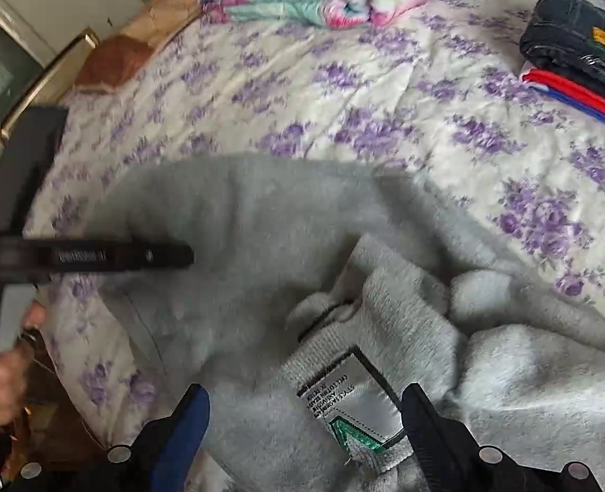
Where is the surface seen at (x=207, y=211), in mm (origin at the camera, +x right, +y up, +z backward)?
(-69, 27, -236)

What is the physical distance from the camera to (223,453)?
0.172 metres

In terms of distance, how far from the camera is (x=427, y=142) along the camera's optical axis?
0.251 m

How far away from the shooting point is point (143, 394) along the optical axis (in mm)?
221

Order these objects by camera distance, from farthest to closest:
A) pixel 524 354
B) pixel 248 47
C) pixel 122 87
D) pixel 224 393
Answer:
pixel 122 87, pixel 248 47, pixel 224 393, pixel 524 354

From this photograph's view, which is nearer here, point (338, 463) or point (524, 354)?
point (524, 354)

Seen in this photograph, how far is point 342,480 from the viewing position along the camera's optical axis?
0.475 feet

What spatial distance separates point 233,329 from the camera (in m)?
0.213

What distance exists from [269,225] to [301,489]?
6.66 inches

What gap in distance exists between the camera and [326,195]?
0.234m

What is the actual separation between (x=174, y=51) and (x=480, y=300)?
0.631 metres

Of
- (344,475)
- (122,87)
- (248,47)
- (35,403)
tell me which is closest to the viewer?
(344,475)

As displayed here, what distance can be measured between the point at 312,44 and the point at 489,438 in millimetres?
431

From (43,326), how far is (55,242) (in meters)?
0.276

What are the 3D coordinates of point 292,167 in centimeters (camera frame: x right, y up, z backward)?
(-0.8, 6.1, -25.2)

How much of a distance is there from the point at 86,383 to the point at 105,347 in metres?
0.045

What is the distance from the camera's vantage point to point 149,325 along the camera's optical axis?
8.52 inches

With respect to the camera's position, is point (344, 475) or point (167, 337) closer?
point (344, 475)

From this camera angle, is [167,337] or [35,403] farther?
[35,403]

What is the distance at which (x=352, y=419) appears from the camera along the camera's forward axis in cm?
13.4

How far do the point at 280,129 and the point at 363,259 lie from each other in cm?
17.4

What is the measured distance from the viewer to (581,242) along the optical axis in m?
0.172

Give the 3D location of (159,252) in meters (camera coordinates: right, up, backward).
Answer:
(-0.091, -0.002, -0.200)
